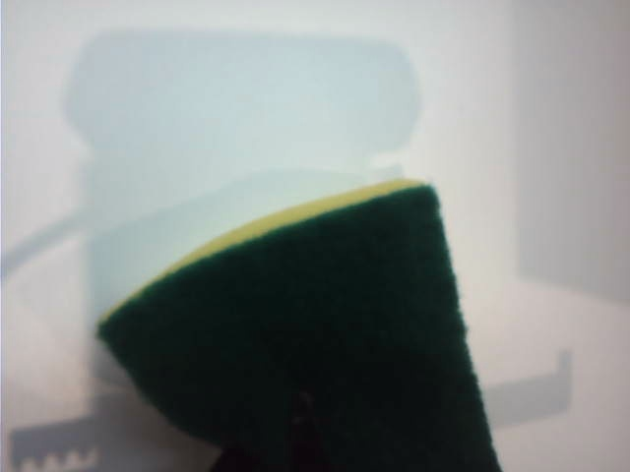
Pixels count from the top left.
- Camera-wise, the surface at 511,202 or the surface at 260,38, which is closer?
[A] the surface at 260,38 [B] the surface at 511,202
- A
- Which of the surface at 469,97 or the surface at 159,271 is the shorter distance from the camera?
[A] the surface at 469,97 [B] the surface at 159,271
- B
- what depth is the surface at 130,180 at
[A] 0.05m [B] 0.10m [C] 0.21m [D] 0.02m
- B
